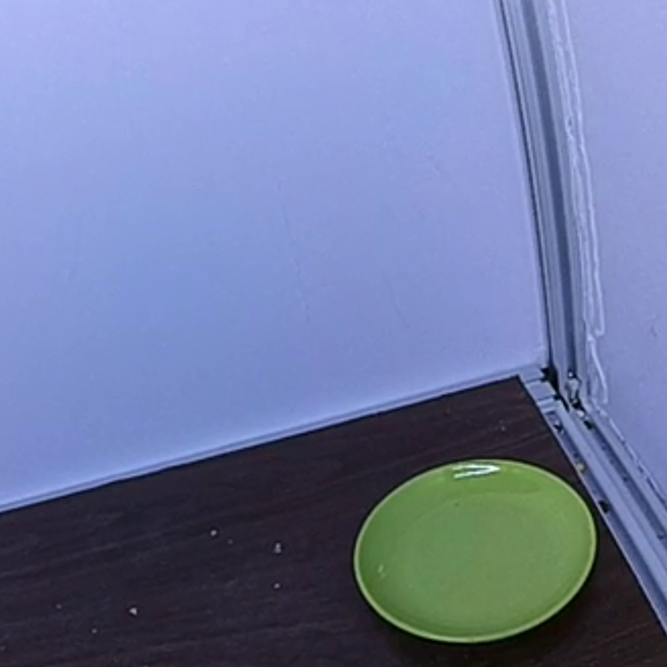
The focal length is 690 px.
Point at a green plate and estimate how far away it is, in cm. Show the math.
Position in the image: (480, 548)
Opposite edges: (356, 551), (594, 551)
Size in pixels = 594 - 356 = 238 px
Real size ≈ 14.7 cm
Depth = focal length · real size / size in pixels = 690 · 14.7 / 238 = 42.6 cm
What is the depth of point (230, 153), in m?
0.47
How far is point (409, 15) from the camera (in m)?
0.42
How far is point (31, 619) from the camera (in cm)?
47.8
